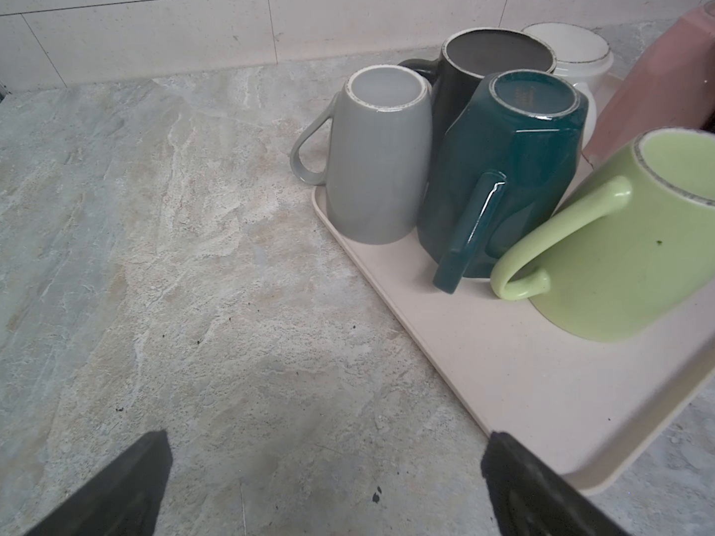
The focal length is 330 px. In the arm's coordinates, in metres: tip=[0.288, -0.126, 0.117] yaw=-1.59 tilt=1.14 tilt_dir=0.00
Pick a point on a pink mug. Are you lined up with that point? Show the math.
Pink mug: pixel (672, 91)
Going straight down, the gripper lands at: (330, 495)
Offset right in the image ~ 0.246 m
Offset up in the image ~ 0.211 m
Image right, in the arm's axes = (cos(yaw), sin(yaw)) = (cos(-1.59), sin(-1.59)) = (-0.019, -1.000)
Image up, in the arm's axes = (-sin(yaw), cos(yaw)) = (1.000, -0.019)
Move = offset right * image right + offset up * image up = 0.246 * (-0.019, -1.000) + 0.211 * (1.000, -0.019) = (0.206, -0.250) m
Target = tip + move = (0.288, -0.126) + (0.206, -0.250) = (0.494, -0.376) m
Length of the move = sqrt(0.206**2 + (-0.250)**2) = 0.324 m
Lined up (within 0.02 m)? 0.324 >= 0.02, so no
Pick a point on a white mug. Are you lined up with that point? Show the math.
White mug: pixel (582, 52)
Going straight down, the gripper lands at: (330, 495)
Offset right in the image ~ 0.211 m
Offset up in the image ~ 0.269 m
Image right, in the arm's axes = (cos(yaw), sin(yaw)) = (cos(-1.59), sin(-1.59)) = (-0.019, -1.000)
Image up, in the arm's axes = (-sin(yaw), cos(yaw)) = (1.000, -0.019)
Move = offset right * image right + offset up * image up = 0.211 * (-0.019, -1.000) + 0.269 * (1.000, -0.019) = (0.265, -0.216) m
Target = tip + move = (0.288, -0.126) + (0.265, -0.216) = (0.553, -0.342) m
Length of the move = sqrt(0.265**2 + (-0.216)**2) = 0.342 m
Lined up (within 0.02 m)? 0.342 >= 0.02, so no
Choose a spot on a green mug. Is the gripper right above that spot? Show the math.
Green mug: pixel (668, 209)
Going straight down, the gripper lands at: (330, 495)
Offset right in the image ~ 0.161 m
Offset up in the image ~ 0.093 m
Image right, in the arm's axes = (cos(yaw), sin(yaw)) = (cos(-1.59), sin(-1.59)) = (-0.019, -1.000)
Image up, in the arm's axes = (-sin(yaw), cos(yaw)) = (1.000, -0.019)
Move = offset right * image right + offset up * image up = 0.161 * (-0.019, -1.000) + 0.093 * (1.000, -0.019) = (0.090, -0.163) m
Target = tip + move = (0.288, -0.126) + (0.090, -0.163) = (0.378, -0.289) m
Length of the move = sqrt(0.090**2 + (-0.163)**2) = 0.186 m
Lined up (within 0.02 m)? 0.186 >= 0.02, so no
